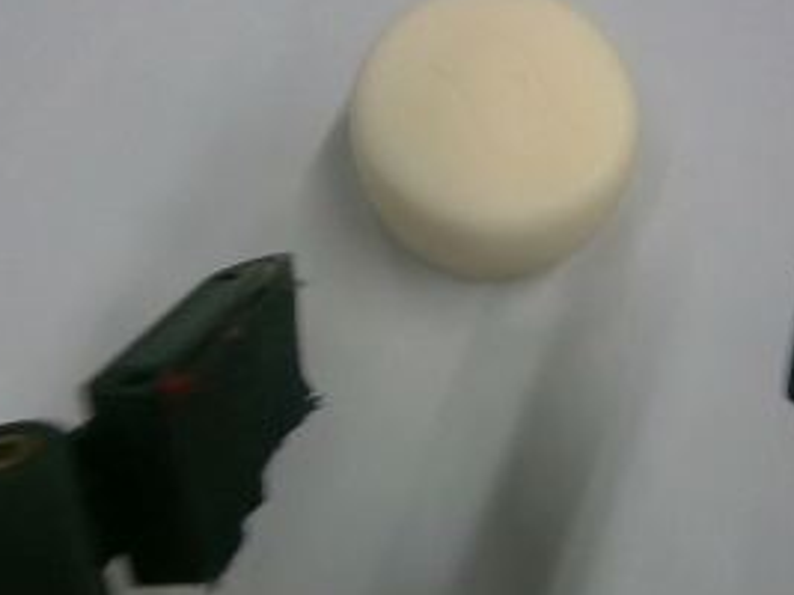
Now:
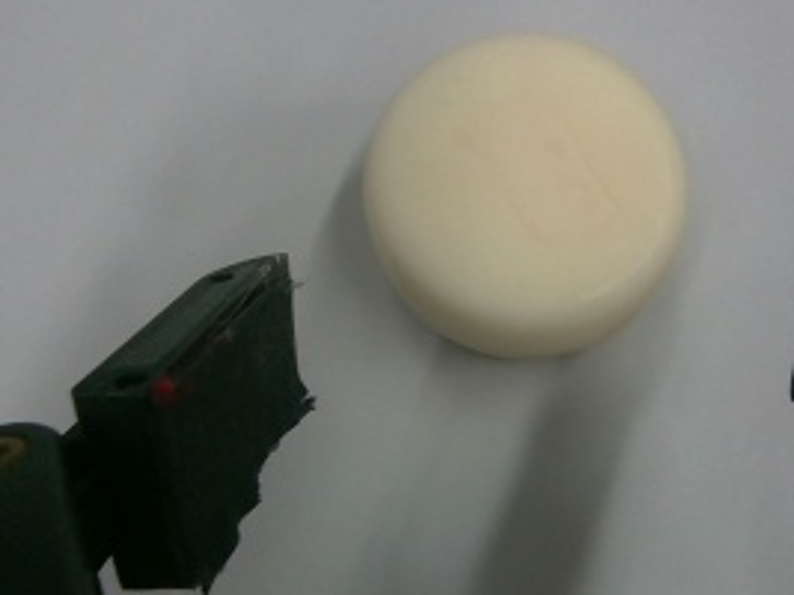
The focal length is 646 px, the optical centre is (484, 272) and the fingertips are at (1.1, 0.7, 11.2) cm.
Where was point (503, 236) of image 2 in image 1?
[472, 154]
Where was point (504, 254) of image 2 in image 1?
[472, 170]
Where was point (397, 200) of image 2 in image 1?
[379, 121]
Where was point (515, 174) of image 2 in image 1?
[486, 101]
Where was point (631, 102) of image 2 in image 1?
[593, 48]
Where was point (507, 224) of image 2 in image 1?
[476, 144]
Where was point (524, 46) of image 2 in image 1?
out of view
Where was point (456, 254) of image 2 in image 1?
[430, 168]
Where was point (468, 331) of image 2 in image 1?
[448, 248]
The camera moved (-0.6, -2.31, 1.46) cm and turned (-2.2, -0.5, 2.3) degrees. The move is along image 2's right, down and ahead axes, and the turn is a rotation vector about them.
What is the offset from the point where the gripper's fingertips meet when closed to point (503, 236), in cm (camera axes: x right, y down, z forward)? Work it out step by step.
In image 1: (472, 154)
Lens distortion: small
Without the rotation = (472, 154) rotated by (2.2, 0.5, -2.3) degrees = (472, 129)
Shift in y = 129 - 236 = -107 px
Pixels from centre = 129 - 272 = -143 px
Depth = (focal length * move down - pixels from centre * move ahead) / shift = (646 * (-2.31) - (-143) * 1.46) / (-107) = (-1492.26 - (-208.78)) / (-107) = -1283.48 / (-107) = 12.0 cm
Right of the camera = (x - centre x) * depth / focal length = (503 - 484) * 12.0 / 646 = 0.4 cm
Down from the camera = (y - centre y) * depth / focal length = (236 - 272) * 12.0 / 646 = -0.7 cm
Offset = (right, down, depth) - fingertips = (0.4, -0.7, 12.0) - (1.1, 0.7, 11.2) = (-0.7, -1.4, 0.8) cm
Between the fingers? maybe
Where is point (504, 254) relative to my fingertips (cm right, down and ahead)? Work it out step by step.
In image 1: (472, 170)
Lens distortion: small
Without the rotation = (472, 170) rotated by (2.2, 0.5, -2.3) degrees = (473, 145)
Shift in y = 145 - 254 = -109 px
Pixels from centre = 145 - 272 = -127 px
Depth = (focal length * move down - pixels from centre * move ahead) / shift = (646 * (-2.31) - (-127) * 1.46) / (-109) = (-1492.26 - (-185.42)) / (-109) = -1306.84 / (-109) = 12.0 cm
Right of the camera = (x - centre x) * depth / focal length = (504 - 484) * 12.0 / 646 = 0.4 cm
Down from the camera = (y - centre y) * depth / focal length = (254 - 272) * 12.0 / 646 = -0.3 cm
Offset = (right, down, depth) - fingertips = (0.4, -0.3, 12.0) - (1.1, 0.7, 11.2) = (-0.7, -1.0, 0.8) cm
Between the fingers? maybe
